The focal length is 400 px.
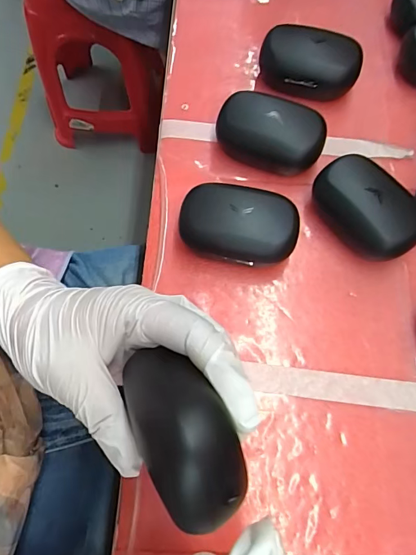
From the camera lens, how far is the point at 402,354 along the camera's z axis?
0.279m

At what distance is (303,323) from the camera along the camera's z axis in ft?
0.943

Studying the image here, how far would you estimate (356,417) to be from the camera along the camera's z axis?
0.858 feet

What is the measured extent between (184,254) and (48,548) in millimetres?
251

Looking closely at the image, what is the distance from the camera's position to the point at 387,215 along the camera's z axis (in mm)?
282

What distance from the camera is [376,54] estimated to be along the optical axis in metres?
0.392

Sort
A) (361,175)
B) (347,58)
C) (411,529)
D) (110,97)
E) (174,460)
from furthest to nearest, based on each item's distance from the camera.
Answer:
(110,97), (347,58), (361,175), (411,529), (174,460)

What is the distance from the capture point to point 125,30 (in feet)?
3.056

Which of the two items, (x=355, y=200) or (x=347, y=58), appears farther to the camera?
(x=347, y=58)

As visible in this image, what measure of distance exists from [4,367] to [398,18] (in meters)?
0.462

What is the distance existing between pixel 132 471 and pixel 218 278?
0.528 feet

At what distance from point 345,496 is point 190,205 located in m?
0.222

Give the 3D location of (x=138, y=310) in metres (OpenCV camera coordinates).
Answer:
(-0.031, 0.015, 0.179)

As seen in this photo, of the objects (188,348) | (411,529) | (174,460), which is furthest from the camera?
(411,529)

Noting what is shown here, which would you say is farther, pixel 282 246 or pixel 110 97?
pixel 110 97

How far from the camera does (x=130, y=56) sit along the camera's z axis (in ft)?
3.345

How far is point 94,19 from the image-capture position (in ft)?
2.988

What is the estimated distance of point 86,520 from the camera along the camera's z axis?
33.1 centimetres

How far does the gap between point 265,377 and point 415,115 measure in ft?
0.905

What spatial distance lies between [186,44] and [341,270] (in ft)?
0.883

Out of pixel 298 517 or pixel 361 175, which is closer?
pixel 298 517

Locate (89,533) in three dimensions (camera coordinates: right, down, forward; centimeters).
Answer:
(-10.2, 22.2, 33.2)

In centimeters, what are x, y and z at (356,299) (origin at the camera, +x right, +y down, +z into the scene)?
(11.1, 1.7, 29.6)
